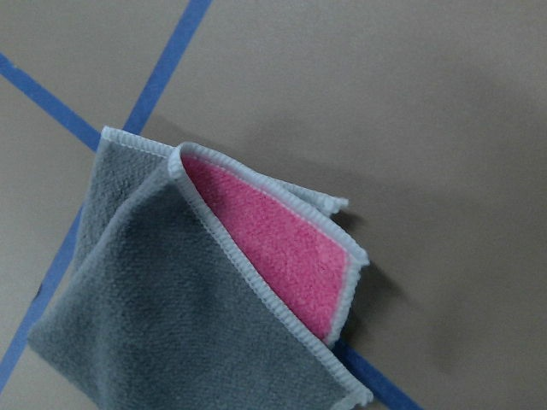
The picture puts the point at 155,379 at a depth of 17 centimetres.
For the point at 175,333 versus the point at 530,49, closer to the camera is the point at 530,49.
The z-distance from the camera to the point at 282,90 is 17 centimetres.
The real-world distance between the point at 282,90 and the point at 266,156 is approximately 3 centimetres.
